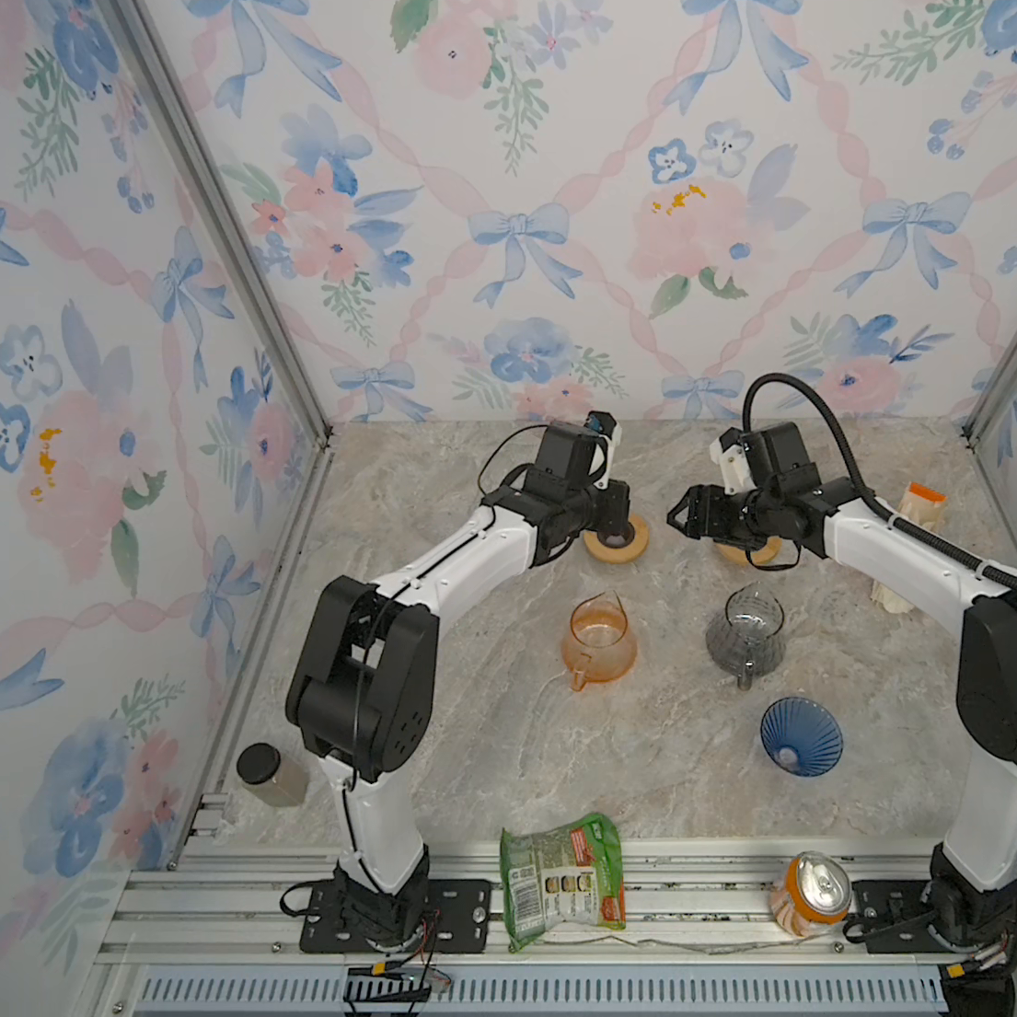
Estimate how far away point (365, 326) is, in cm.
110.3
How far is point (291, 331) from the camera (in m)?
1.105
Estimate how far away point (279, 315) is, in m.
1.071
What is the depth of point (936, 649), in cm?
96.9
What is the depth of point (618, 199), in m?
0.948
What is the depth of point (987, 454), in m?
1.263
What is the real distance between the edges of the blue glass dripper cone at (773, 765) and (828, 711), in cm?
10.5
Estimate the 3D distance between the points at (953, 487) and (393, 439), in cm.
96.7
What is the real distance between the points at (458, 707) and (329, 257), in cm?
67.2
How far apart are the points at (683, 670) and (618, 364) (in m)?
0.525
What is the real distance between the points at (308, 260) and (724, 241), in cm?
61.1
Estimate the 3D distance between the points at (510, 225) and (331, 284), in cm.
29.6
